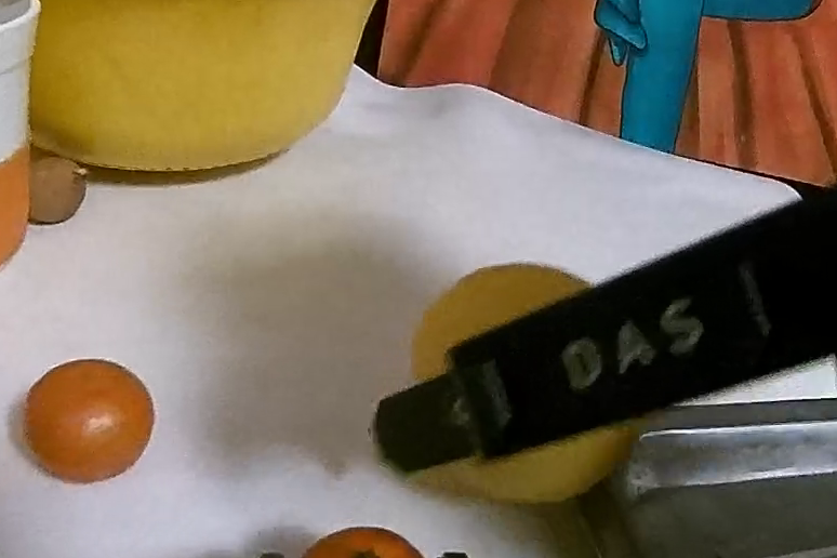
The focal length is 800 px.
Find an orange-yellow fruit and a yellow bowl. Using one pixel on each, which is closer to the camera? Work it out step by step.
Orange-yellow fruit: at (85, 413), depth: about 18.4 cm
Yellow bowl: at (158, 66), depth: about 26.8 cm
Comparison: 18.4 < 26.8
Answer: orange-yellow fruit
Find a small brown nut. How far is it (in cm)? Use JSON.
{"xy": [56, 178], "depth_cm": 28.1}
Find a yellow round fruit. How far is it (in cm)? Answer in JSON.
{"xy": [494, 296], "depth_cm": 19.3}
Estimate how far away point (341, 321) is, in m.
0.27
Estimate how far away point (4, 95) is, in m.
0.22
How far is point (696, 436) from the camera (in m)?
0.23
